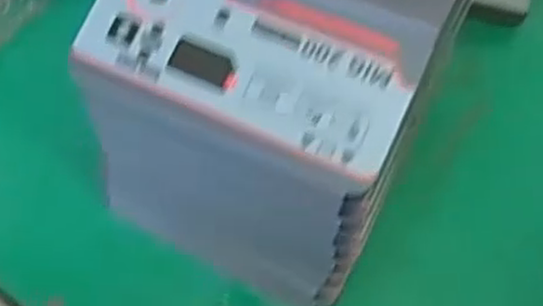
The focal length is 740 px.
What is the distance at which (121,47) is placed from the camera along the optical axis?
345 millimetres

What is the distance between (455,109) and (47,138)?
26.7 centimetres

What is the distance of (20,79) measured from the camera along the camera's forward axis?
1.640ft

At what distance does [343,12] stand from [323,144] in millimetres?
61

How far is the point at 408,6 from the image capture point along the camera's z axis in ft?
1.063

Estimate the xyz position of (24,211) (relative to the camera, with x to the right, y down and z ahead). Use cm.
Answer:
(-15.2, 3.6, 46.1)

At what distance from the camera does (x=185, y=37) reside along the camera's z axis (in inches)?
13.36

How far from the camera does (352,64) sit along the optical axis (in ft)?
1.063

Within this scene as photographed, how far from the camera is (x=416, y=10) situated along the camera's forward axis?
32.3cm

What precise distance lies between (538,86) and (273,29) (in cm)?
24.0

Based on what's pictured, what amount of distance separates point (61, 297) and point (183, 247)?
0.076 metres

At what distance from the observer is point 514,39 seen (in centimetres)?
51.3

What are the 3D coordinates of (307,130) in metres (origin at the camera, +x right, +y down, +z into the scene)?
(0.015, -0.010, 0.321)

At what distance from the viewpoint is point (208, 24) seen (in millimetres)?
339

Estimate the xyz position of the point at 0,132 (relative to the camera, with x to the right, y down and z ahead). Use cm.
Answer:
(-17.7, -1.4, 48.5)

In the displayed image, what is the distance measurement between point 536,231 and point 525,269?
0.024 m

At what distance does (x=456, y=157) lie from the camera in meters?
0.480

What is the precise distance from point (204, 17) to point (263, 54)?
3.4 centimetres
